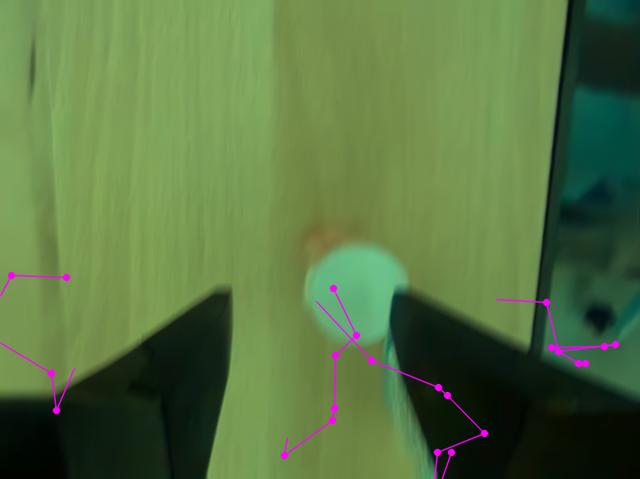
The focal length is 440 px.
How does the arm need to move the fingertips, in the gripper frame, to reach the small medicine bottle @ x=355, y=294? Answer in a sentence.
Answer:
Go 0.5 inches to the right, 0.1 inches up and 0.3 inches forward.
